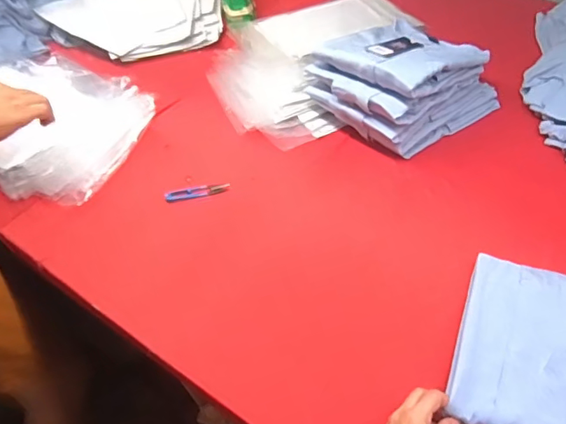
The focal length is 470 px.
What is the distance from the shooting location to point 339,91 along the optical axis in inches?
32.48

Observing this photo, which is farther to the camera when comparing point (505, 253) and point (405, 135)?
point (405, 135)

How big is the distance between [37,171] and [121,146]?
0.460ft

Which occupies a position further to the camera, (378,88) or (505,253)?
(378,88)

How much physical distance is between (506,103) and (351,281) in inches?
18.48

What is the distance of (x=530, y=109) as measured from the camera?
0.851m

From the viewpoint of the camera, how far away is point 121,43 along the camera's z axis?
1206 mm

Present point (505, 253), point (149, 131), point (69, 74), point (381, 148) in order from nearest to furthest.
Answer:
point (505, 253)
point (381, 148)
point (149, 131)
point (69, 74)

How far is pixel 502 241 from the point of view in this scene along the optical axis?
70.7cm

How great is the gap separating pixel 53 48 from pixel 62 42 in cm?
2.5

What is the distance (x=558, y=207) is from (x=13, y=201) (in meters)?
0.898

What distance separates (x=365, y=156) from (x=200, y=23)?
23.16 inches

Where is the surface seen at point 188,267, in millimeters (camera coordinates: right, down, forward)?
(-140, 91, 767)

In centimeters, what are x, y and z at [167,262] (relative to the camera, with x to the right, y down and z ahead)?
(-17.3, 8.4, 77.1)

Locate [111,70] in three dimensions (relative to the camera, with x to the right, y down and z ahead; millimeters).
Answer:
(-355, -293, 1158)

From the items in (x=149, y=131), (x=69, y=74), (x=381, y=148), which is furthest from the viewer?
(x=69, y=74)

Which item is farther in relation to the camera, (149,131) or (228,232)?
(149,131)

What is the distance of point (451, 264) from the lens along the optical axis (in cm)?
71.8

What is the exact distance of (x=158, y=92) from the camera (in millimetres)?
1062

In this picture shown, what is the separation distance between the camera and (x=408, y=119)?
786 mm

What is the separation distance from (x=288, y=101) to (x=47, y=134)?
42.1 centimetres

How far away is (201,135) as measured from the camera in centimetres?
93.5

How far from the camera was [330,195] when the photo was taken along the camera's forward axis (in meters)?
0.829
